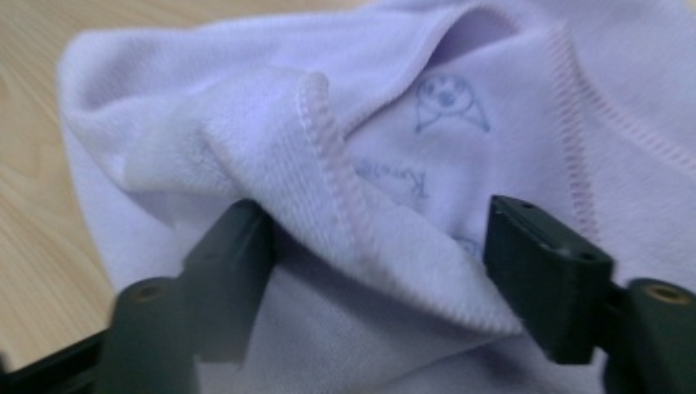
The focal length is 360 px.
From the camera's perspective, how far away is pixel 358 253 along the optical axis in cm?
8.4

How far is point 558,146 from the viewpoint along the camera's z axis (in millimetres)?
123

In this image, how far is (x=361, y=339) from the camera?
0.325 ft

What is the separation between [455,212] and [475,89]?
5.6cm

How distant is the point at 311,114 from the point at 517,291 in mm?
65

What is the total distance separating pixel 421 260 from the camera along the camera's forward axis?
9.4 cm

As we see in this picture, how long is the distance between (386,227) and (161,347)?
5.6 centimetres

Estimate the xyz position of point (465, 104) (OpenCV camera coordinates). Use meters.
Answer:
(0.049, -0.039, 0.149)

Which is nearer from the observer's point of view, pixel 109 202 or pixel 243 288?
pixel 243 288

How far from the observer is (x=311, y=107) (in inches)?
3.32

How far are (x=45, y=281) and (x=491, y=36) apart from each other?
0.779ft

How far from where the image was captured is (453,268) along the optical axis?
10.0 cm

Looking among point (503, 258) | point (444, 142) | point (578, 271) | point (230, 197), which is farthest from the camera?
point (444, 142)

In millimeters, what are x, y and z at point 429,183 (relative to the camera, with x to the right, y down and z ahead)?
(31, -5, 136)

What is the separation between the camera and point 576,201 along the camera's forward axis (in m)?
0.119

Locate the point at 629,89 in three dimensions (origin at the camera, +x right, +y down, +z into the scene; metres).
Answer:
(0.132, -0.050, 0.166)

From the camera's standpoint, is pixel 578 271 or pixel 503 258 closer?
pixel 578 271

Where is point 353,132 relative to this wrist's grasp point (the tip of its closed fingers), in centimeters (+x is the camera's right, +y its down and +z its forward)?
(-0.6, -3.4, 4.2)

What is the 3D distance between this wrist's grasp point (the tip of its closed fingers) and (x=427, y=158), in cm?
4.4

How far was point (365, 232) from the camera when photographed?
8.5 cm

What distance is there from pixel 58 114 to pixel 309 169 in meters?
0.226

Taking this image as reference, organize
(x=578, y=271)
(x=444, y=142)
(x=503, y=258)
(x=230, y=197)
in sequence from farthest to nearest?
(x=444, y=142), (x=230, y=197), (x=503, y=258), (x=578, y=271)

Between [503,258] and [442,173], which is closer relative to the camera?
[503,258]

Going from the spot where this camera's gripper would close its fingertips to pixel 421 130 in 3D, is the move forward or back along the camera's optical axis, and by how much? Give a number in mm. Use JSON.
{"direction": "forward", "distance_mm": 36}

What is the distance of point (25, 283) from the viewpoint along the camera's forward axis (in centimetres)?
16.9

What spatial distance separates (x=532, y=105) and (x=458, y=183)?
0.039 metres

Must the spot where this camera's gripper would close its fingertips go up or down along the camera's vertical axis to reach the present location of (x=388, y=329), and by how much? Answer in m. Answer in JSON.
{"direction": "down", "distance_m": 0.030}
